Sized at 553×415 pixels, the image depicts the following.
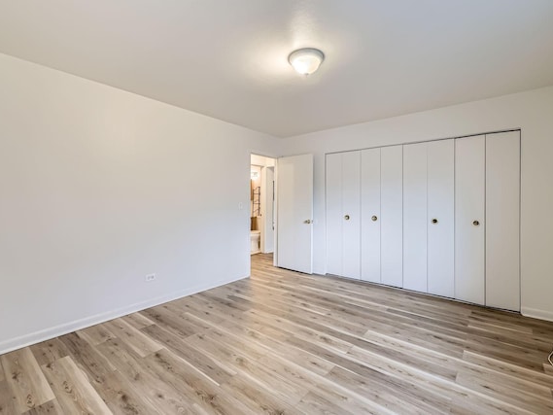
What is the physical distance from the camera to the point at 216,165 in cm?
397

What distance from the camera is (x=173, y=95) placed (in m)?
3.12

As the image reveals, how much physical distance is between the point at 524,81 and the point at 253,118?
3140mm

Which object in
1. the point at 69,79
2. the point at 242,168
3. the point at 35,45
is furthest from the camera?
the point at 242,168

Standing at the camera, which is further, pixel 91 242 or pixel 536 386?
pixel 91 242

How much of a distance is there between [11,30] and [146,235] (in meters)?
2.11

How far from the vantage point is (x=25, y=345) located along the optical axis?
2.33 metres

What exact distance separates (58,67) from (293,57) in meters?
2.21

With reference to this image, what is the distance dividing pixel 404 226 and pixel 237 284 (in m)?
2.68

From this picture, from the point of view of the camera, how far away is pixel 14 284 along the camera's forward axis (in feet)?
7.54

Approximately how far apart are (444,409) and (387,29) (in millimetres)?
2577

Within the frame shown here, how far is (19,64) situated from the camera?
232 centimetres

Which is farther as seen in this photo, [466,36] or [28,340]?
[28,340]

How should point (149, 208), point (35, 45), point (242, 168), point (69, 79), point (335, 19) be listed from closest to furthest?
1. point (335, 19)
2. point (35, 45)
3. point (69, 79)
4. point (149, 208)
5. point (242, 168)

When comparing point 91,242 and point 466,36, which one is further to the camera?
point 91,242

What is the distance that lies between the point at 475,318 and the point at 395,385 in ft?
5.79

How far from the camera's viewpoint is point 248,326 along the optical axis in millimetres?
2760

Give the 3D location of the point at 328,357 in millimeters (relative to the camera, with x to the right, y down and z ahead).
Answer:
(433, 1255, 2200)

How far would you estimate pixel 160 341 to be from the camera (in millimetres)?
2442

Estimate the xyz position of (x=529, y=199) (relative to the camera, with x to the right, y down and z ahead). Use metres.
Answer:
(2.85, -0.09, 2.96)

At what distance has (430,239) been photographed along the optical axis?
362cm

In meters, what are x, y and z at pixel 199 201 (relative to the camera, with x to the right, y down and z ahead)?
(-1.10, -0.09, 3.77)

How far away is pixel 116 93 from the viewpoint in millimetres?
2915
